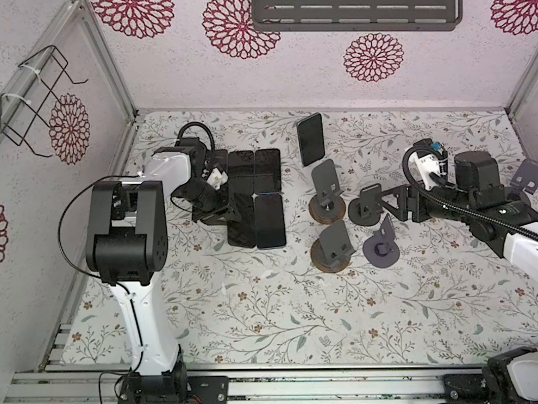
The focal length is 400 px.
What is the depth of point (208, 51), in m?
1.11
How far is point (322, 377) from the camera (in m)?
0.79
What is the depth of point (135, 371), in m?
0.64
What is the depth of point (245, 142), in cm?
116.7
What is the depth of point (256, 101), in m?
1.27
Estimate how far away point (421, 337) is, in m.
0.83
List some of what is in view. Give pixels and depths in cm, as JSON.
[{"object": "blue case phone", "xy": [267, 168], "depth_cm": 110.1}, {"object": "rear black phone", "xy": [310, 131], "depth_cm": 100.5}, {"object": "aluminium base rail", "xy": [33, 398], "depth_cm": 76.7}, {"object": "wooden round stand", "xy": [332, 251], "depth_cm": 87.5}, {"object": "grey round stand", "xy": [527, 177], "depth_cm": 98.2}, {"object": "grey stand", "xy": [366, 210], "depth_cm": 96.3}]
